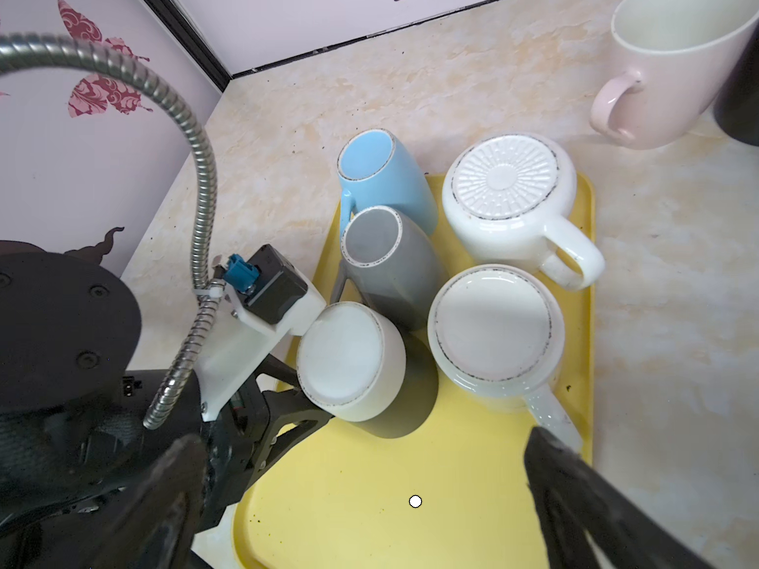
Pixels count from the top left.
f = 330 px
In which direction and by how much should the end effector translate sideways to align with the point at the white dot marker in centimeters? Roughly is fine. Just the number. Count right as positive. 4
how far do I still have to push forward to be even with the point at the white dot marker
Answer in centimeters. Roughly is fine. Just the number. 9
